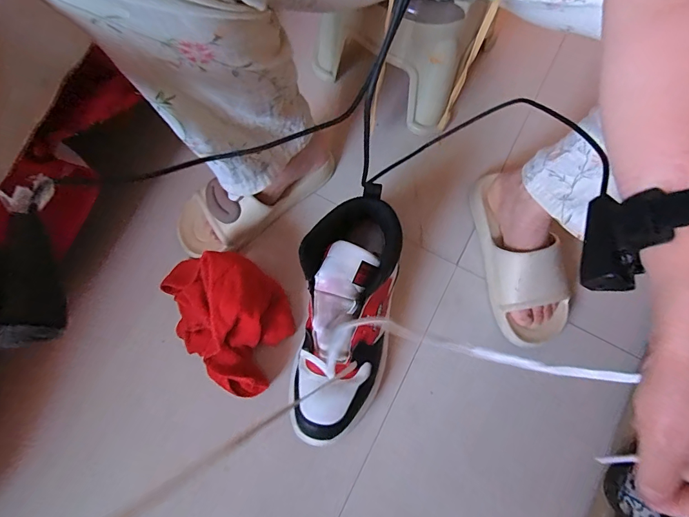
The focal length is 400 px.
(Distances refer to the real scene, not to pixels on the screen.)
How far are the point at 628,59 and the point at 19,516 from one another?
68.5 cm

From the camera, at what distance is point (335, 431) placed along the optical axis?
48.4 cm

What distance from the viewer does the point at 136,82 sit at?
28.7 cm

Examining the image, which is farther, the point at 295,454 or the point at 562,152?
the point at 295,454

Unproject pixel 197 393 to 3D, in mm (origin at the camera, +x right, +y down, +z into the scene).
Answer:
(-204, 187, 565)

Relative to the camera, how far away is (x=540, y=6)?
0.360m

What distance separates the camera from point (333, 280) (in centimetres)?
46.5

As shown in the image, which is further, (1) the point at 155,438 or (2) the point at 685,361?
(1) the point at 155,438

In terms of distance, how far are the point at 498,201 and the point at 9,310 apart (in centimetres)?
52.9

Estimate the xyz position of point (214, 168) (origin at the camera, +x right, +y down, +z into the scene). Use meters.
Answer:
(-0.136, -0.094, 0.418)

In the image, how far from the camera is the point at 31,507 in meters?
0.445

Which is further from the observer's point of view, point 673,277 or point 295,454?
point 295,454

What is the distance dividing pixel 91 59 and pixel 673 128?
1.747 feet

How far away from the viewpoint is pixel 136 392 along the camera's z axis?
0.532 meters

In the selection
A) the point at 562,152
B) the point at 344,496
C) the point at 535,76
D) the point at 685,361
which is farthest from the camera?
the point at 535,76

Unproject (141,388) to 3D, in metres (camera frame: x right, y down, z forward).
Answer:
(-0.266, 0.171, 0.536)

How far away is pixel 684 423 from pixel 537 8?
359 millimetres

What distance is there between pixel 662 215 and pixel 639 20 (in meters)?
0.121

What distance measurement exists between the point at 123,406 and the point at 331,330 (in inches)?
11.54

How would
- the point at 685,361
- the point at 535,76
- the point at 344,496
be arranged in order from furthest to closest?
1. the point at 535,76
2. the point at 344,496
3. the point at 685,361

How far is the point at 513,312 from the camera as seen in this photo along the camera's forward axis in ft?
1.725

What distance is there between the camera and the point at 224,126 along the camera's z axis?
1.271 feet

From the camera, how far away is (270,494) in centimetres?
51.4
